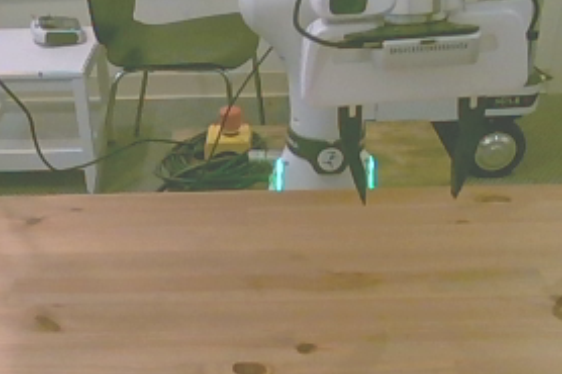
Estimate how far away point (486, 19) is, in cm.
66.6
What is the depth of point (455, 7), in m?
0.65
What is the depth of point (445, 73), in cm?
68.8
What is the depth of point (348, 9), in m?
0.65
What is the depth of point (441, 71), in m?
0.69
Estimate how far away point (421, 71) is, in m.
0.69
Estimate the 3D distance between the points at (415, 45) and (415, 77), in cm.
2.8
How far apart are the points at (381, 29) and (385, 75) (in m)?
0.04
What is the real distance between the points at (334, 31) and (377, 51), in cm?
4.4
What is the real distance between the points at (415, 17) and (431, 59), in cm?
4.4
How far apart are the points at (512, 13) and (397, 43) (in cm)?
9.7
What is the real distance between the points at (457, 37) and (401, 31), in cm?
5.3
